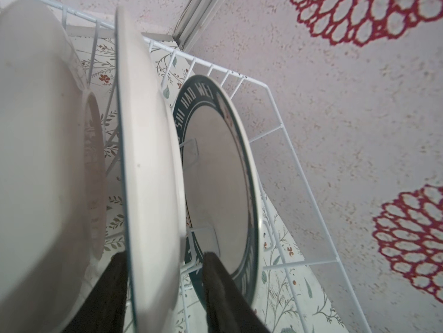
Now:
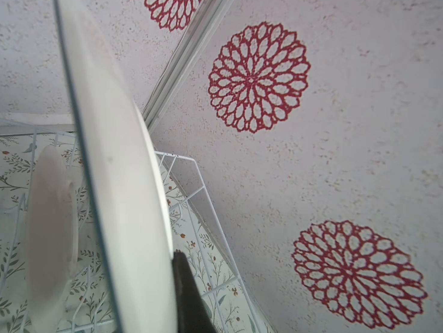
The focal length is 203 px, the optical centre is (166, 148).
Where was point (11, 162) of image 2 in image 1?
hidden
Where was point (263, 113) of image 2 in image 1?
[391, 10]
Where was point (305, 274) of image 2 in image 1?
[388, 242]
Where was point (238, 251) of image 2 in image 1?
[291, 204]
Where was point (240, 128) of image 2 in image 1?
[335, 39]
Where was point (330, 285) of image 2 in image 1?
[427, 260]
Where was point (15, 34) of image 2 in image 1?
out of view
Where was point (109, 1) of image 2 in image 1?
out of view
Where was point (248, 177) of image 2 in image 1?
[331, 114]
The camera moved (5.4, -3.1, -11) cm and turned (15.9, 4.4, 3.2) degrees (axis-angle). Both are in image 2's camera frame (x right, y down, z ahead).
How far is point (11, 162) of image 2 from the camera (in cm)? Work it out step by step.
In image 1: hidden, so can't triangulate
Depth by eye ≈ 34.0 cm
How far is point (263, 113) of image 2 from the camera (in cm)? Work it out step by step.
In image 1: (391, 10)
Lens distortion: small, but non-square pixels can throw off triangulation
Depth by eye ≈ 42.8 cm
